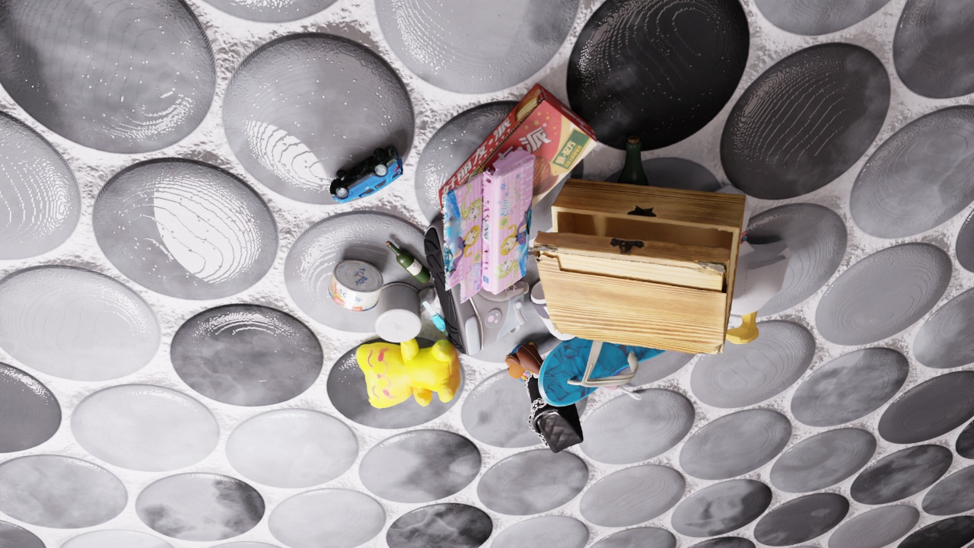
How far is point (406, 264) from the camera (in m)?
1.157
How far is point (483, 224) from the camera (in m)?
1.005
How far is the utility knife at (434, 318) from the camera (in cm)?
122.5
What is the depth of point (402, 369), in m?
1.231
